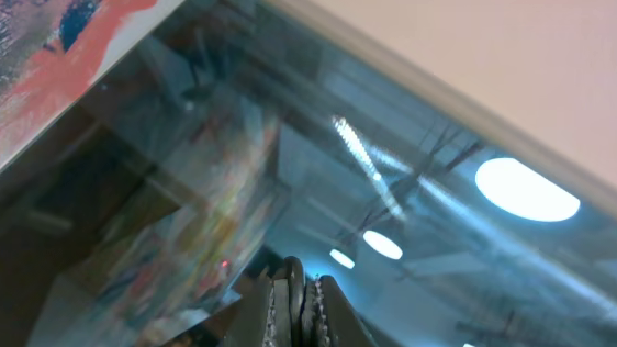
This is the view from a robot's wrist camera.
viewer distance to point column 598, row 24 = 0.733 m
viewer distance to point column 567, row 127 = 0.766 m
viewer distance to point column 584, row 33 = 0.741 m
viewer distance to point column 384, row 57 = 0.855 m
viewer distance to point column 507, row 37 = 0.778 m
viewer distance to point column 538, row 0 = 0.756 m
